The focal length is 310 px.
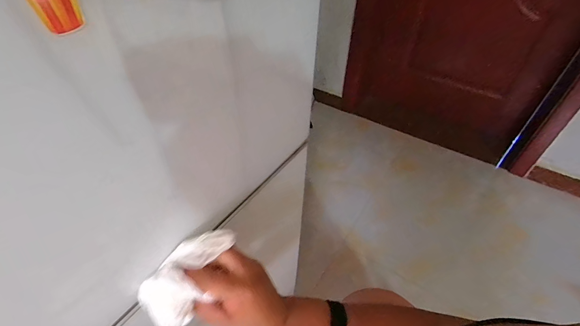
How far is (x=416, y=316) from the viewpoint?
402 millimetres

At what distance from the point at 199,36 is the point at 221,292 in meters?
0.248

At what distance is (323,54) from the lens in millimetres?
1592

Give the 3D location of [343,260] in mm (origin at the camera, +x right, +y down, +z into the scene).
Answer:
(207, 376, 1173)

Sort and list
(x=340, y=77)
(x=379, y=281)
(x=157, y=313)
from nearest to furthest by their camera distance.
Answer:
(x=157, y=313) → (x=379, y=281) → (x=340, y=77)

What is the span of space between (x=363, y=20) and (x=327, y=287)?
1115 millimetres

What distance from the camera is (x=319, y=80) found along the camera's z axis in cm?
169.9

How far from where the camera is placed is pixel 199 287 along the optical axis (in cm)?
31.4

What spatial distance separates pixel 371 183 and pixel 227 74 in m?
1.340

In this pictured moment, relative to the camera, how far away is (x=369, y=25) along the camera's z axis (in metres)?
1.311

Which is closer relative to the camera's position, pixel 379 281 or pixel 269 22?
pixel 269 22

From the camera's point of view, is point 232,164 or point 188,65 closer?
point 188,65

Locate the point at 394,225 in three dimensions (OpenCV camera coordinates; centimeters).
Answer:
(54.3, 32.7, 159.5)

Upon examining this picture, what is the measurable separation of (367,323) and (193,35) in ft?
1.300

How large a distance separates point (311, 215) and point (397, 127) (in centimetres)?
90.5

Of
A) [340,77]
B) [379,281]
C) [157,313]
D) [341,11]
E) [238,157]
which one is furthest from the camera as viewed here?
[340,77]

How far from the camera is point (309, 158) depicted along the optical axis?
56.18 inches

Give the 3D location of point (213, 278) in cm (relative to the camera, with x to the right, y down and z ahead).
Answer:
(-8.1, 12.2, 32.2)

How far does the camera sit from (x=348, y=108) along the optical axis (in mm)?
1739

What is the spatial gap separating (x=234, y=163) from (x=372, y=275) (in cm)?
95.6

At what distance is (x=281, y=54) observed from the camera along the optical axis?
1.163ft

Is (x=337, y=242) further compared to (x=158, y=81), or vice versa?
(x=337, y=242)

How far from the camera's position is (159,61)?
0.222 m
